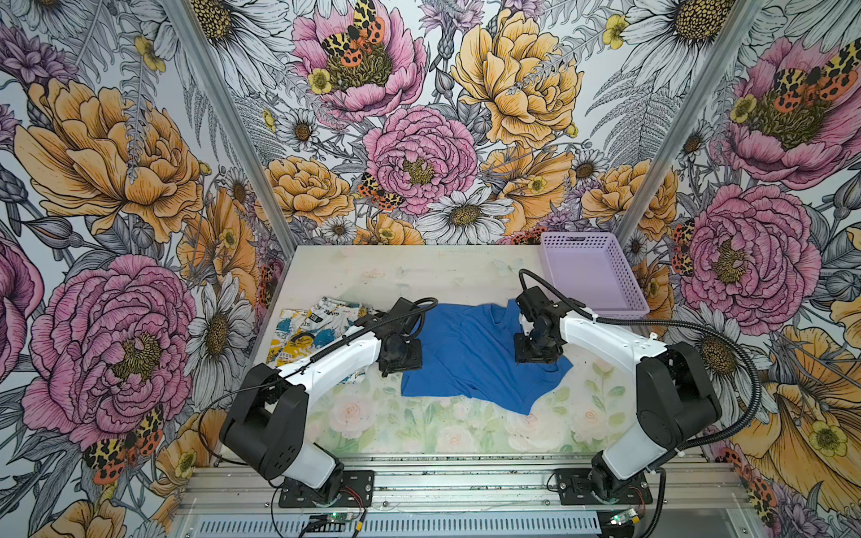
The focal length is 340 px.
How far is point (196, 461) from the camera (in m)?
0.786
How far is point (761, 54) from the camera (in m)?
0.710
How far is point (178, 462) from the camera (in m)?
0.734
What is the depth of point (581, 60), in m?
0.822
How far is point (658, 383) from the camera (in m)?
0.459
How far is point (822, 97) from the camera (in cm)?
60.2
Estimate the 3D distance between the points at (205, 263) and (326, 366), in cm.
52.7
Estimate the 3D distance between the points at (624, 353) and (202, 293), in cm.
89.9
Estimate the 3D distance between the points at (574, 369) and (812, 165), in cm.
63.4
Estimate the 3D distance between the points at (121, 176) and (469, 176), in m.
0.807
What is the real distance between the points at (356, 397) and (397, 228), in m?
0.592
